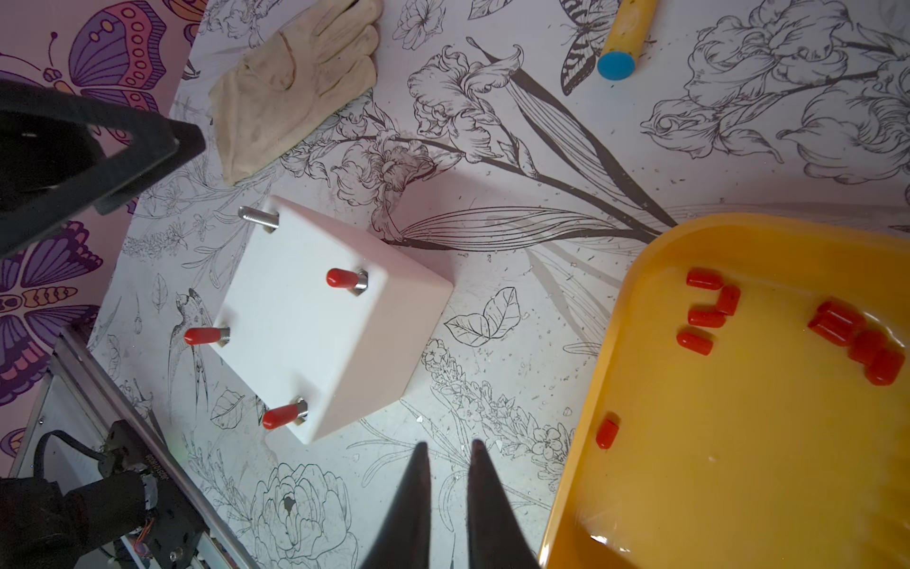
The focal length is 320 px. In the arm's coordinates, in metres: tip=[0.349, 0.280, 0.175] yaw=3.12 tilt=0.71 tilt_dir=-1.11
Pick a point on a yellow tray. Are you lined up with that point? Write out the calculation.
Yellow tray: pixel (738, 492)
Where the gripper would land if lowered straight down: (527, 381)
Gap right in the image ≈ 0.123 m
Gap up in the image ≈ -0.053 m
Image right, in the arm's axes = (cos(yaw), sin(yaw)) = (cos(3.12), sin(3.12)) = (-1.000, 0.022)
Image up, in the arm's axes = (-sin(yaw), cos(yaw)) = (-0.022, -1.000)
Move = gap right × image right + gap up × image up = 0.123 × (-1.000, 0.022) + (-0.053) × (-0.022, -1.000) = (-0.122, 0.056) m
Target = tip + move = (0.349, 0.280) + (-0.122, 0.056) = (0.227, 0.336) m
Length of the move = √((-0.122)² + 0.056²) = 0.134 m
Lined up (within 0.02 m)? 0.134 ≥ 0.02, so no
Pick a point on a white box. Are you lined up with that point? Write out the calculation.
White box: pixel (320, 335)
Where the gripper would land if lowered straight down: (527, 381)
Gap right in the image ≈ -0.101 m
Gap up in the image ≈ 0.033 m
Image right, in the arm's axes = (cos(yaw), sin(yaw)) = (cos(3.12), sin(3.12)) = (-1.000, 0.022)
Image up, in the arm's axes = (-sin(yaw), cos(yaw)) = (-0.022, -1.000)
Move = gap right × image right + gap up × image up = -0.101 × (-1.000, 0.022) + 0.033 × (-0.022, -1.000) = (0.100, -0.035) m
Target = tip + move = (0.349, 0.280) + (0.100, -0.035) = (0.449, 0.245) m
Length of the move = √(0.100² + (-0.035)²) = 0.106 m
Lined up (within 0.02 m)? 0.106 ≥ 0.02, so no
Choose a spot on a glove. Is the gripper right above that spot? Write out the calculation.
Glove: pixel (295, 78)
Where the gripper would land if lowered straight down: (527, 381)
Gap right in the image ≈ -0.243 m
Gap up in the image ≈ 0.298 m
Image right, in the arm's axes = (cos(yaw), sin(yaw)) = (cos(3.12), sin(3.12)) = (-1.000, 0.022)
Image up, in the arm's axes = (-sin(yaw), cos(yaw)) = (-0.022, -1.000)
Move = gap right × image right + gap up × image up = -0.243 × (-1.000, 0.022) + 0.298 × (-0.022, -1.000) = (0.236, -0.303) m
Target = tip + move = (0.349, 0.280) + (0.236, -0.303) = (0.585, -0.023) m
Length of the move = √(0.236² + (-0.303)²) = 0.384 m
Lined up (within 0.02 m)? 0.384 ≥ 0.02, so no
